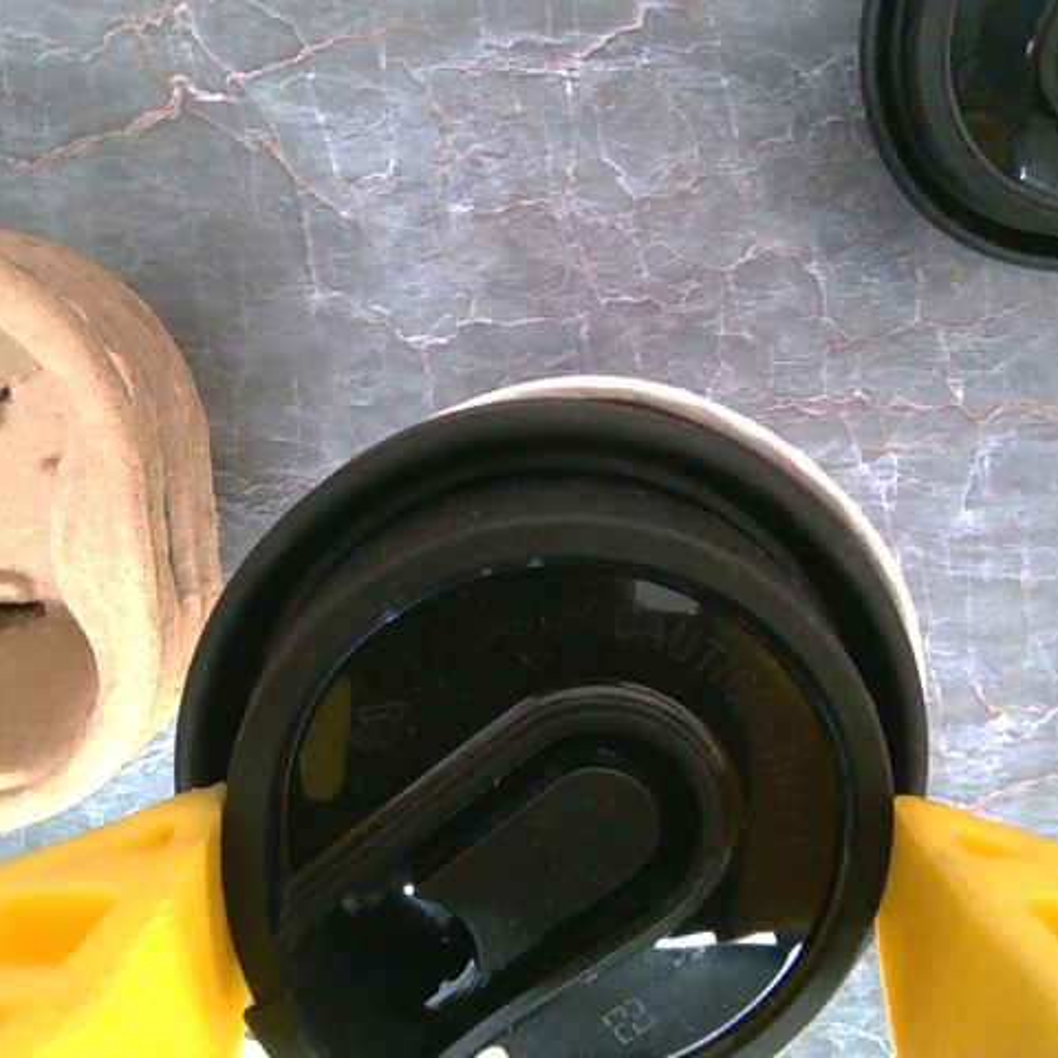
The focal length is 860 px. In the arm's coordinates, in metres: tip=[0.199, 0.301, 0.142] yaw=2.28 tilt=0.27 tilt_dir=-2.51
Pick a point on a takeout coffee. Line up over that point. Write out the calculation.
Takeout coffee: pixel (552, 730)
Spot straight below the gripper: (574, 845)
Error right in the picture ≈ -0.003 m
Error up in the picture ≈ 0.017 m
Picture right, in the arm's axes = (cos(yaw), sin(yaw)) = (cos(2.28), sin(2.28)) = (-0.651, 0.759)
Picture up, in the arm's axes = (-sin(yaw), cos(yaw)) = (-0.759, -0.651)
Move = error right · picture right + error up · picture up = -0.003 · (-0.651, 0.759) + 0.017 · (-0.759, -0.651) = (-0.011, -0.013) m
New position = tip + move = (0.199, 0.301) + (-0.011, -0.013) = (0.188, 0.288) m
Distance to move = √((-0.011)² + (-0.013)²) = 0.017 m
Lined up to begin with (within 0.02 m)? 0.017 < 0.02, so yes
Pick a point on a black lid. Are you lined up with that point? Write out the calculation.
Black lid: pixel (411, 640)
Spot straight below the gripper: (574, 845)
Error right in the picture ≈ -0.017 m
Error up in the picture ≈ 0.025 m
Picture right, in the arm's axes = (cos(yaw), sin(yaw)) = (cos(2.28), sin(2.28)) = (-0.651, 0.759)
Picture up, in the arm's axes = (-sin(yaw), cos(yaw)) = (-0.759, -0.651)
Move = error right · picture right + error up · picture up = -0.017 · (-0.651, 0.759) + 0.025 · (-0.759, -0.651) = (-0.008, -0.029) m
New position = tip + move = (0.199, 0.301) + (-0.008, -0.029) = (0.191, 0.272) m
Distance to move = √((-0.008)² + (-0.029)²) = 0.030 m
Lined up (within 0.02 m)? 0.030 ≥ 0.02, so no
